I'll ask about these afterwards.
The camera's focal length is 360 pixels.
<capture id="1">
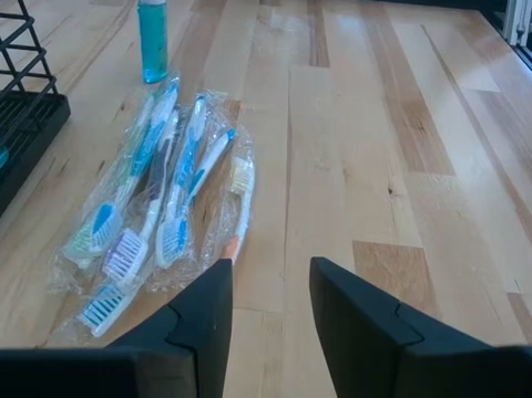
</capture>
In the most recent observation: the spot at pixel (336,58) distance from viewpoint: 40 cm
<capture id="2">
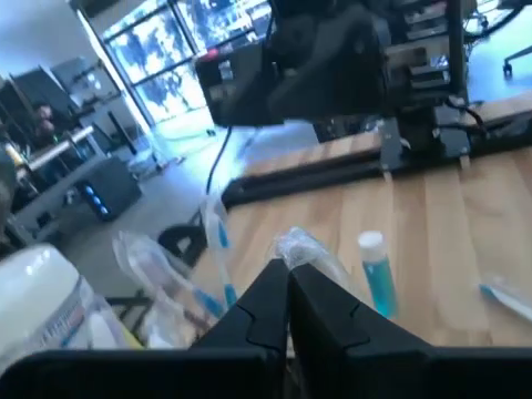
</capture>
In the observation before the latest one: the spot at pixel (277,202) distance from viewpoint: 25 cm
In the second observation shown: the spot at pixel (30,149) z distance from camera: 331 cm
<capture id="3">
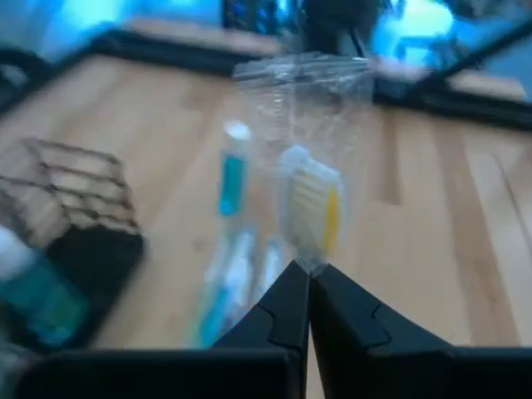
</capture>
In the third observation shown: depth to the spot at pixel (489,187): 41 cm
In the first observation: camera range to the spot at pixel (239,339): 18 cm
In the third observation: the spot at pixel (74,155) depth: 41 cm
